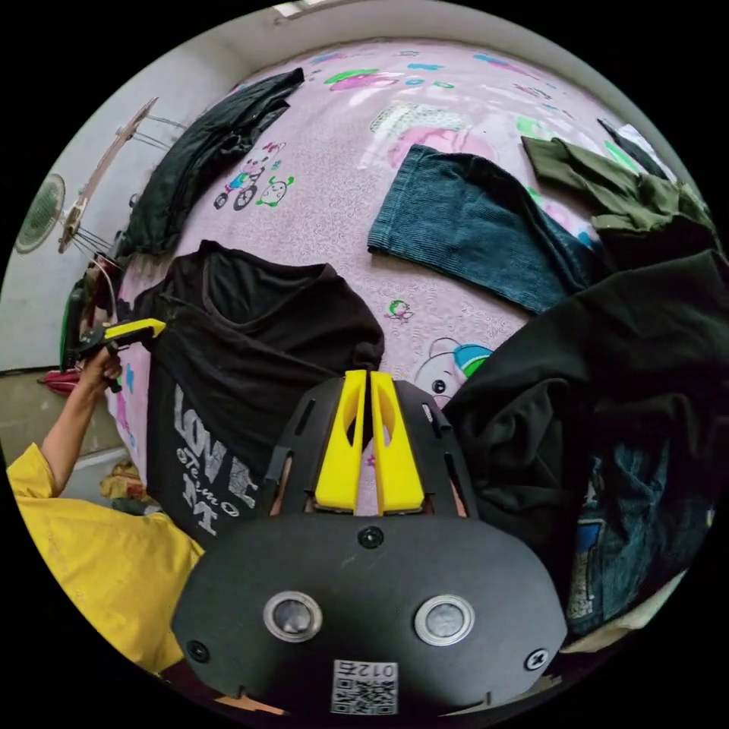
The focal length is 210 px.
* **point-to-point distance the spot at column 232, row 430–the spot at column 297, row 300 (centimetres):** 19.3
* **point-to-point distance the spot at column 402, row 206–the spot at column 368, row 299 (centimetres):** 11.5
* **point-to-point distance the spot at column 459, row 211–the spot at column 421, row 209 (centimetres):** 4.2
